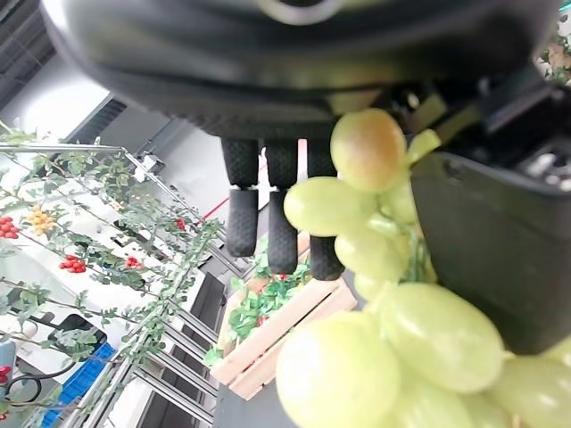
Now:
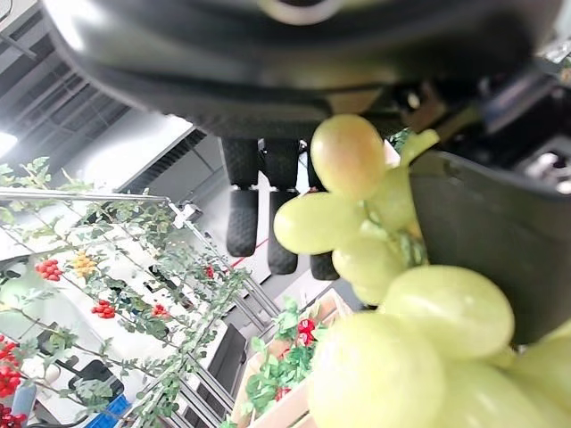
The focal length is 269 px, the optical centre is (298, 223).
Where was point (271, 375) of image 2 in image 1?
[252, 308]
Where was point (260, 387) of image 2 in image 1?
[241, 318]
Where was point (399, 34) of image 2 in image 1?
on the gripper
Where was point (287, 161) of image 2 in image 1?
on the gripper
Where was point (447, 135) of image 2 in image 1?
on the gripper
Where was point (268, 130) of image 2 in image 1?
on the gripper
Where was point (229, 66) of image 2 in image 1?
on the gripper
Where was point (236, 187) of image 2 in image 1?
on the gripper
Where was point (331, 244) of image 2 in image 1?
moved
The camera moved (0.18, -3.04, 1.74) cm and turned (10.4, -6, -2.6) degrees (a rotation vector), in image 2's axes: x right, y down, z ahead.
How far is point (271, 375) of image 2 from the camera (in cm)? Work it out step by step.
Same point in image 1: (252, 308)
Lens distortion: small
Without the rotation = (252, 308) rotated by (-10.4, 6, 2.6) degrees = (273, 362)
Parallax in y = 362 - 375 = -13 px
Pixels from centre = 362 - 223 = 139 px
Depth = (focal length * move down - pixels from centre * move ahead) / parallax = (269 * (-3.04) - 139 * 1.74) / (-13) = (-817.76 - 241.86) / (-13) = -1059.62 / (-13) = 81.5 cm
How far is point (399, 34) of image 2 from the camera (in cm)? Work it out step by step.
Same point in image 1: it moves with the camera, so can't triangulate
Depth by eye ~ 4.6 cm
